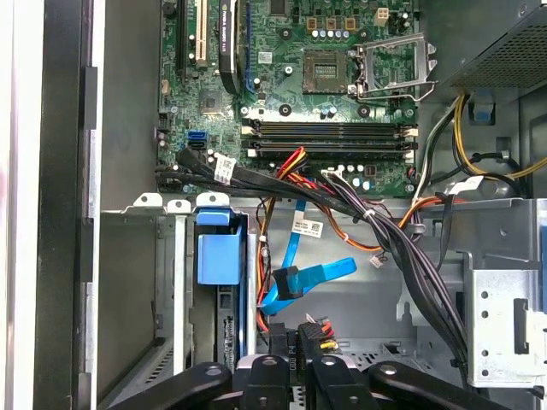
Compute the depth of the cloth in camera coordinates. Not in frame.
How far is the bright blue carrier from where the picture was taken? Approx. 178 millimetres.
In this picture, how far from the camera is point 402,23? Approx. 322 millimetres.
